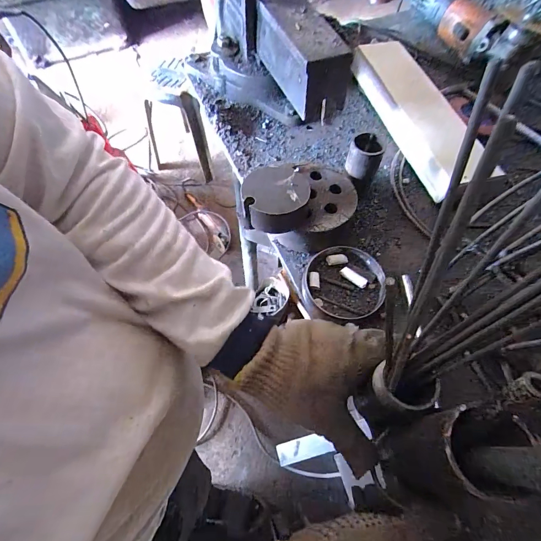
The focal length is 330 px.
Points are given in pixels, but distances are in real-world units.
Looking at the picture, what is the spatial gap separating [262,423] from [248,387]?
3.200ft

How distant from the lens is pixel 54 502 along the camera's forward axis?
180 millimetres

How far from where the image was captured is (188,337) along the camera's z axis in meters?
0.26

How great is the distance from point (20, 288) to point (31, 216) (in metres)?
0.04

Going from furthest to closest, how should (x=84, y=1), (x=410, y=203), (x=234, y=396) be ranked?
(x=84, y=1)
(x=234, y=396)
(x=410, y=203)

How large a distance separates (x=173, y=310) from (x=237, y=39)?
0.44 metres

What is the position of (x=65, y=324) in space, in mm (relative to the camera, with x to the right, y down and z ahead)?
(-133, 35, 213)

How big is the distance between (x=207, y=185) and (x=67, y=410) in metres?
1.54

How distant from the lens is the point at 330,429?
0.905ft

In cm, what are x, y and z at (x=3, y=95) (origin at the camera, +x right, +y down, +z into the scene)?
(-15.2, -10.0, 18.7)

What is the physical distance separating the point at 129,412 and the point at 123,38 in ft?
8.70

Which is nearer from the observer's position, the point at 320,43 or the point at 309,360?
the point at 309,360

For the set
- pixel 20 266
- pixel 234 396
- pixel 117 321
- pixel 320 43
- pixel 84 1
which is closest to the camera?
pixel 20 266

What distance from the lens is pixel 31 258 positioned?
190 mm

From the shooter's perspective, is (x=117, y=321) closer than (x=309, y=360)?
Yes

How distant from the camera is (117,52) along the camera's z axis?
2.15 meters

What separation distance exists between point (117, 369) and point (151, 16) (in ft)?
9.06

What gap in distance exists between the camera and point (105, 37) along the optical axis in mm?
2127

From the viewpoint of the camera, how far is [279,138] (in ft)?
1.65

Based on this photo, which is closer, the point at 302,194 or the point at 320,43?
the point at 302,194

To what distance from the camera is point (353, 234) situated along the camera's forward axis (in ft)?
1.35

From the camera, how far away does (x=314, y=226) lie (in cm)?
36.8

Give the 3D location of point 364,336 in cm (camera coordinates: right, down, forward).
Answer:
(8.2, 5.8, 28.8)
